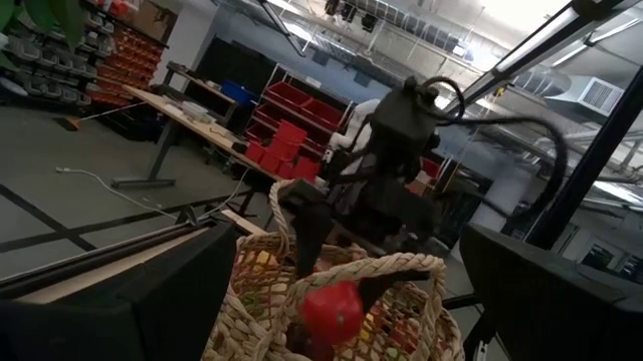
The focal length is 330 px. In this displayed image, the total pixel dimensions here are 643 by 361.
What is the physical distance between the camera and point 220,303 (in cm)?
9.5

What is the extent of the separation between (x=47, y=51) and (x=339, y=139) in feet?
10.131

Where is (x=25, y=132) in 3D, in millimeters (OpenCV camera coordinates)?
(-2512, -432, 2709)

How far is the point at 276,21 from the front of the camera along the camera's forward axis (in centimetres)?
468.9

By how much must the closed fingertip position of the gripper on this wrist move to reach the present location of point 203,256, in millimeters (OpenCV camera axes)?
(-41, -1, -27)

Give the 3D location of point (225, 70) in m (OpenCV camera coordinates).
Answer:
(-1.407, -1.621, 4.626)

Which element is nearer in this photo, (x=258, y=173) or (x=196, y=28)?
(x=258, y=173)

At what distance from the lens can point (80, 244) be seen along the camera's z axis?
1847mm

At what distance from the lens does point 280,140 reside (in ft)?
7.441

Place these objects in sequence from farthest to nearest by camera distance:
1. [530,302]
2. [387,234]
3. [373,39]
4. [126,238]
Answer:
[373,39], [126,238], [387,234], [530,302]

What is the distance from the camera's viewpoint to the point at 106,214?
7.321 ft

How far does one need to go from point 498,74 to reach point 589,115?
4.689ft

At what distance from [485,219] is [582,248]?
4.561 feet

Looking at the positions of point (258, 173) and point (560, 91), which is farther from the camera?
point (560, 91)

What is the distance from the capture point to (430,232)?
1.050ft

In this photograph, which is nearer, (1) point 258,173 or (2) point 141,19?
(1) point 258,173

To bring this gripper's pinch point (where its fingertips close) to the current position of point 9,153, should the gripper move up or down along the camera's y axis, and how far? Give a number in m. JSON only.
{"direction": "up", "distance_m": 0.236}

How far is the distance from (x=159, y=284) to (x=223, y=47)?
520.1 centimetres

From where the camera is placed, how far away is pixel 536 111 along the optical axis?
12.732ft

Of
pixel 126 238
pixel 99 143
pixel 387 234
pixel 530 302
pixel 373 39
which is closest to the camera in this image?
pixel 530 302

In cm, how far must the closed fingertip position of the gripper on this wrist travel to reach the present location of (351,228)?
22.7

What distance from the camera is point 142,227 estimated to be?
2.303 m

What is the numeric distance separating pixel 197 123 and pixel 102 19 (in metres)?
1.983

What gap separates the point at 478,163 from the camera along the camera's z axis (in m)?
4.644

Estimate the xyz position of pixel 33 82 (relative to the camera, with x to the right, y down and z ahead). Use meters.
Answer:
(-2.840, -0.993, 3.148)

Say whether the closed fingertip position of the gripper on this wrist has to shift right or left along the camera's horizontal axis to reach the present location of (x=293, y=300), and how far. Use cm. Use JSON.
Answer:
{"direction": "left", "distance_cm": 3.6}

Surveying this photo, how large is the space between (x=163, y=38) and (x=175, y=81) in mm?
665
